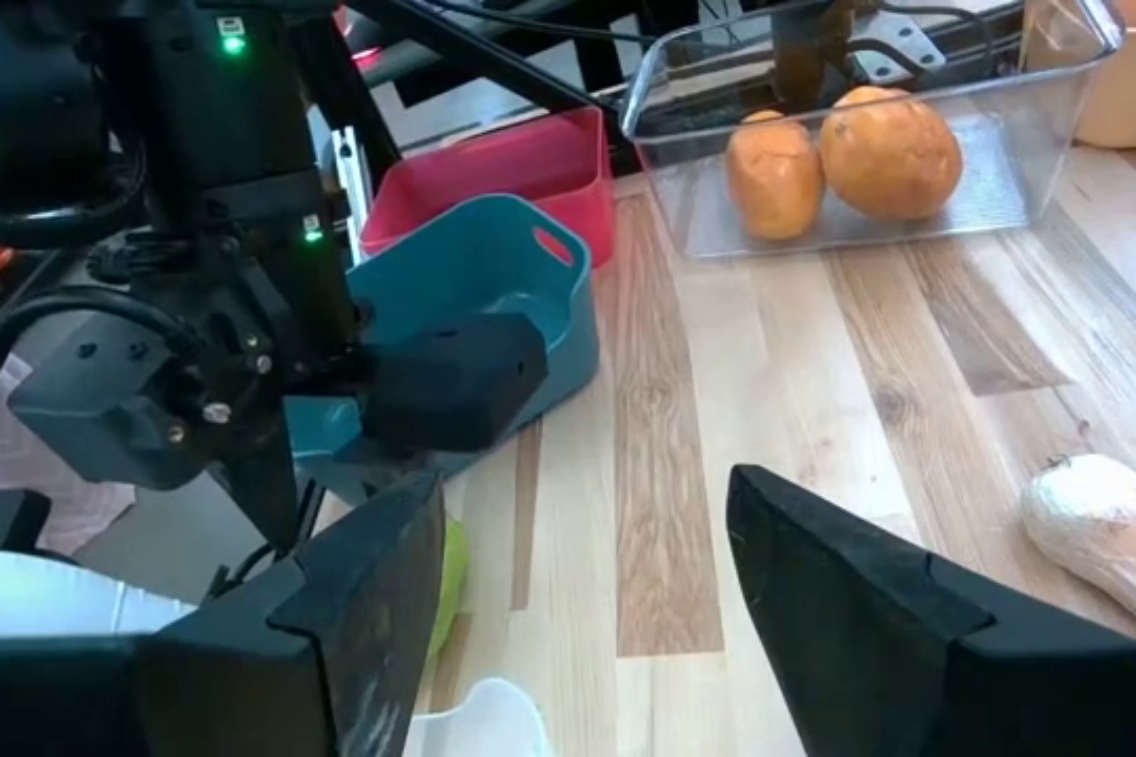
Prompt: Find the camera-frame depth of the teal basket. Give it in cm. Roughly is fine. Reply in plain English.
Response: Roughly 49 cm.

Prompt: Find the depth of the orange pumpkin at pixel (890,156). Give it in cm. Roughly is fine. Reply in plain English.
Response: Roughly 38 cm.

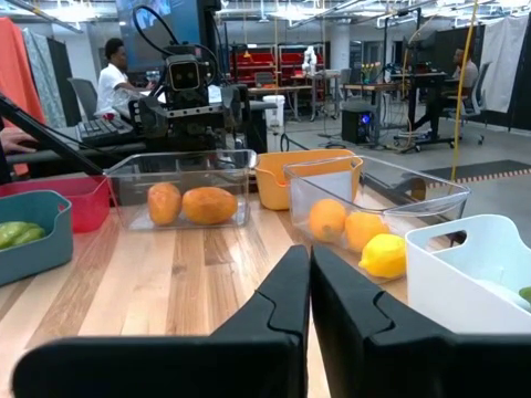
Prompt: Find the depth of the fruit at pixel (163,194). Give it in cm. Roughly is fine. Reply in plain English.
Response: Roughly 58 cm.

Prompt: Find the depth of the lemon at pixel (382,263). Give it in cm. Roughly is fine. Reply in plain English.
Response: Roughly 42 cm.

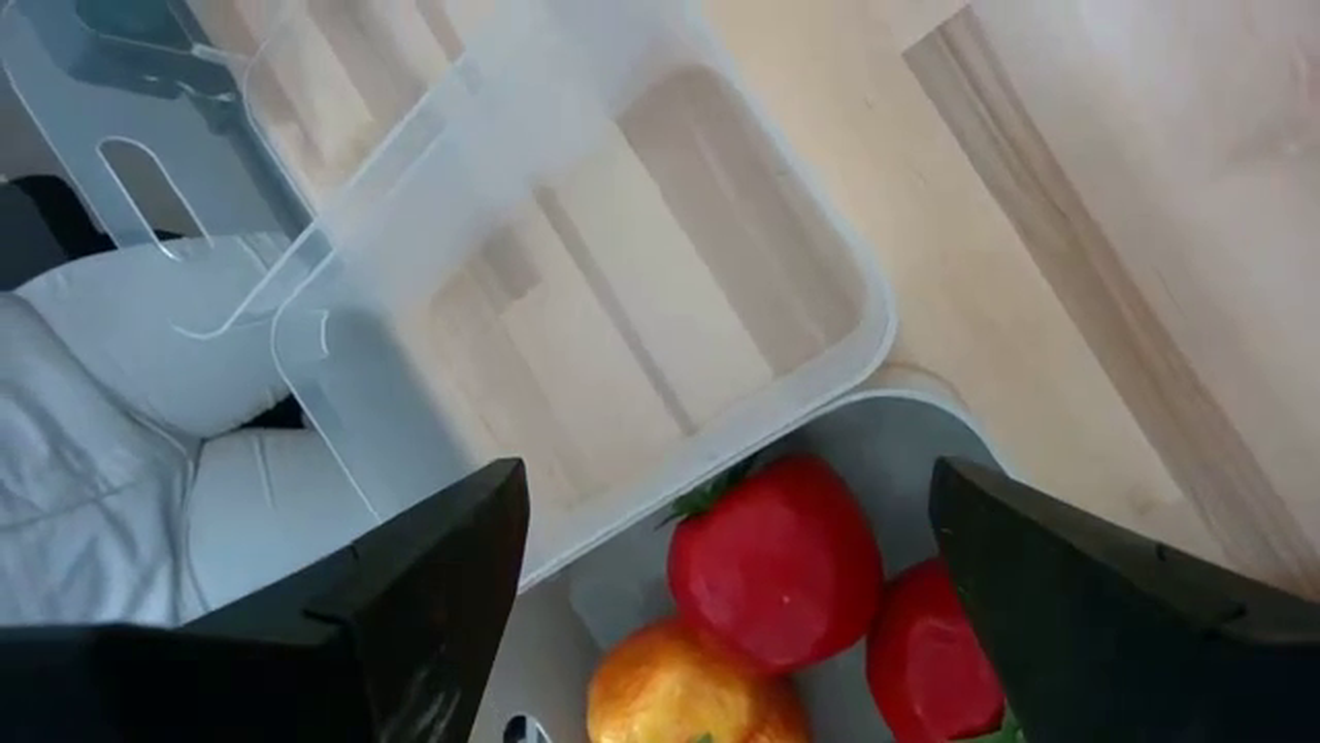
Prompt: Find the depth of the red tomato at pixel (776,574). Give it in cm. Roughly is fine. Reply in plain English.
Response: Roughly 20 cm.

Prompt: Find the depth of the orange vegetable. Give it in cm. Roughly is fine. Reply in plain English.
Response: Roughly 22 cm.

